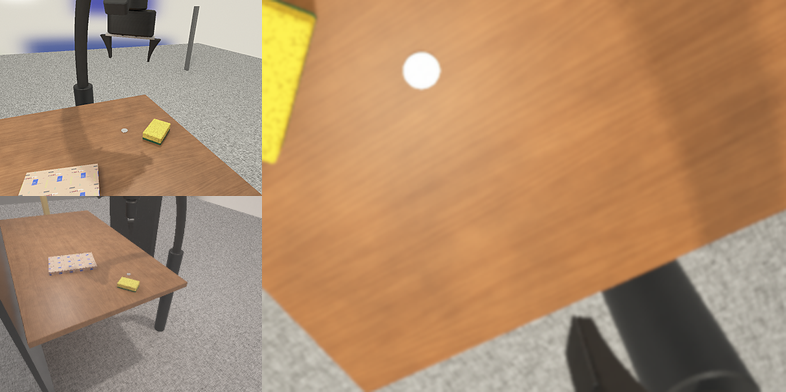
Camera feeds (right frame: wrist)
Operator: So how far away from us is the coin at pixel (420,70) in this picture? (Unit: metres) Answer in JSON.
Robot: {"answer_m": 0.355}
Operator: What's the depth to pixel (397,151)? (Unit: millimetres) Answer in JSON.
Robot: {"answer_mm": 381}
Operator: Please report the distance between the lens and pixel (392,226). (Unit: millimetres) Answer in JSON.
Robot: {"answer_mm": 408}
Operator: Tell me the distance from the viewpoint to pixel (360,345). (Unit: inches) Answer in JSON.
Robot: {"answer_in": 18.0}
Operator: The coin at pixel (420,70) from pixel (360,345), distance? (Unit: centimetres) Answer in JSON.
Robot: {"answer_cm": 23.5}
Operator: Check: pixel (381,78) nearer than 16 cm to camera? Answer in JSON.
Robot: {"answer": false}
